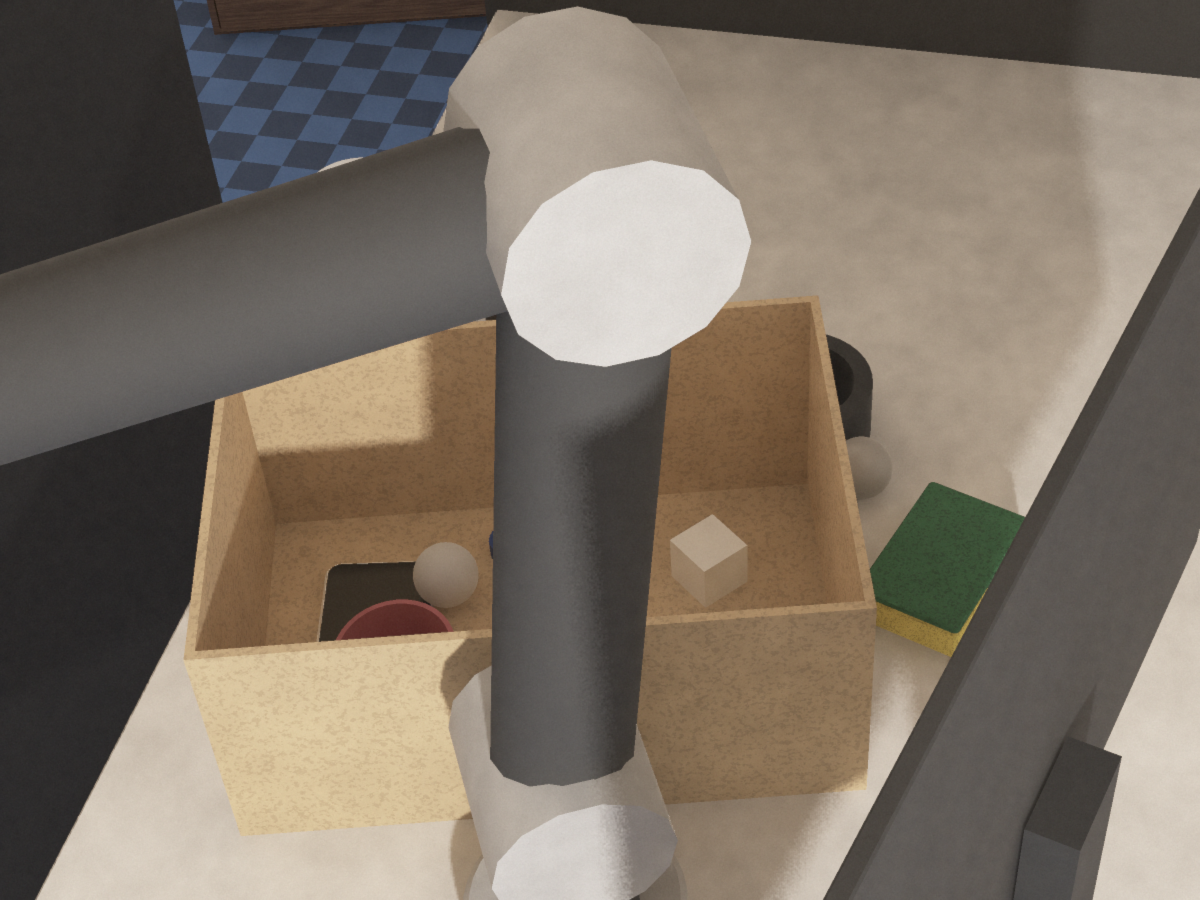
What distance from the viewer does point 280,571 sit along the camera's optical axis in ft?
4.540

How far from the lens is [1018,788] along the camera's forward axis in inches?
33.00

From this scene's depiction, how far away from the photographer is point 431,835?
123.1cm

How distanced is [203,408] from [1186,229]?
4.957 feet

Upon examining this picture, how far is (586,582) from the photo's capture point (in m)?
0.914

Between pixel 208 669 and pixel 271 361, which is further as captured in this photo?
pixel 208 669

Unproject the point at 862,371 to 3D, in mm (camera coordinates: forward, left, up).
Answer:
(1422, -183, 55)

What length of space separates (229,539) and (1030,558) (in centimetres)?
66.2

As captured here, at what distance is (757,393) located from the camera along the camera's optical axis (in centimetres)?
134.8

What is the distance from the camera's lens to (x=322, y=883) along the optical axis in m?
1.211

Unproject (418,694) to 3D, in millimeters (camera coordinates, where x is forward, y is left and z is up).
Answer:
(1149, 102, -137)

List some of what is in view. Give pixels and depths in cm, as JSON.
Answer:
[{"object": "cube", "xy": [709, 560], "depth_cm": 132.0}, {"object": "sponge", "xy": [940, 566], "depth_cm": 131.5}]

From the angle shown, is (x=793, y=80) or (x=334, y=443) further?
(x=793, y=80)

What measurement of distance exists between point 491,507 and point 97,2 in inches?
27.85

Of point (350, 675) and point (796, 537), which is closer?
point (350, 675)

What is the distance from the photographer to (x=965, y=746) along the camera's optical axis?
0.697 meters

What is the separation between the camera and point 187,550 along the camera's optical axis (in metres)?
2.182

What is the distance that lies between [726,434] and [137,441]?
85.1cm
